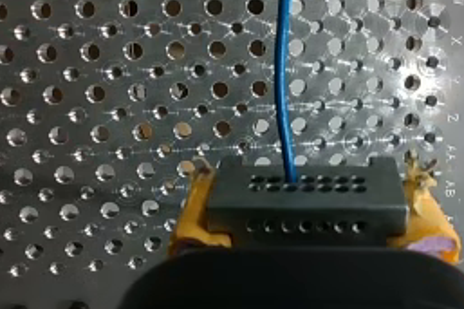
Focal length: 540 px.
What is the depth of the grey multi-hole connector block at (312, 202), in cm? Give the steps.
True size: about 4.2 cm
Edge pixels: (208, 202), (405, 202)
Size in pixels = 405 - 208 = 197 px
Distance from the camera = focal length * true size / size in pixels = 540 * 4.2 / 197 = 11.5 cm
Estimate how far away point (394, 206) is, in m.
0.115
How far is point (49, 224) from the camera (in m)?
0.281
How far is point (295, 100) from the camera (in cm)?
28.1
